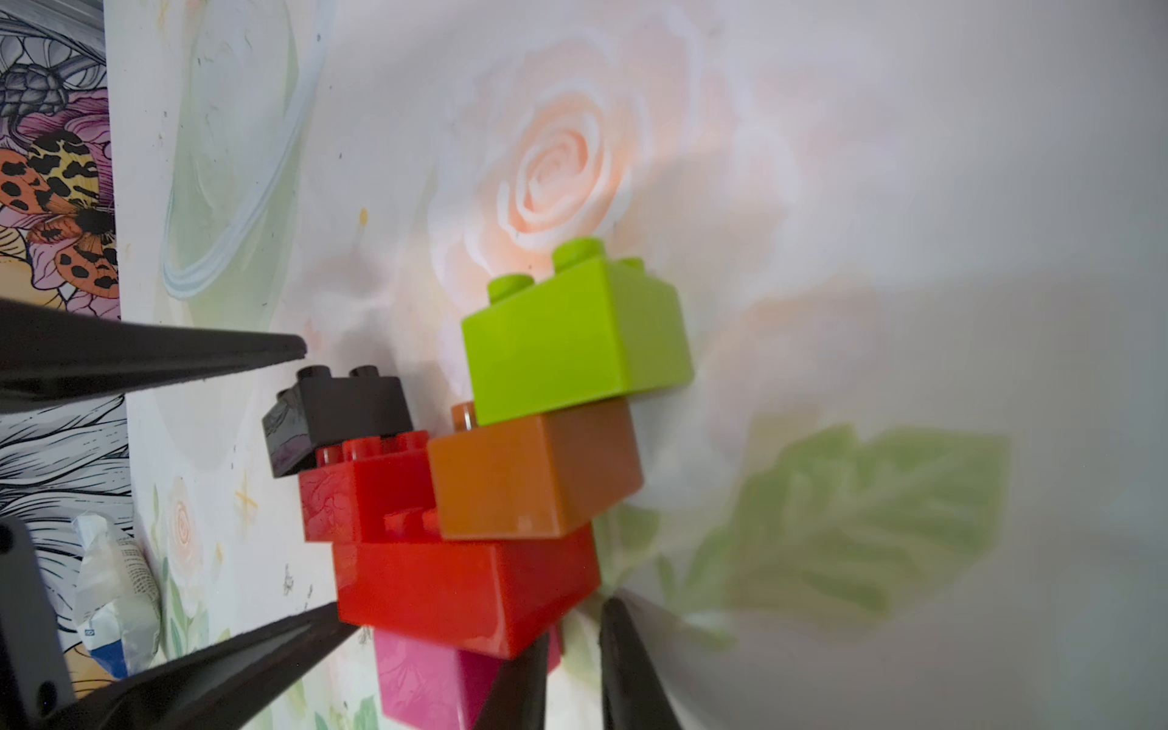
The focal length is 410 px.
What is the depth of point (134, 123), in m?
0.351
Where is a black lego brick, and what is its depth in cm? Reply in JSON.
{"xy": [326, 412], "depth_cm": 13.2}
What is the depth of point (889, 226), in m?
0.068
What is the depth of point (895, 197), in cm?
6.7
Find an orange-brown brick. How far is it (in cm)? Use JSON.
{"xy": [529, 475], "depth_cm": 7.8}
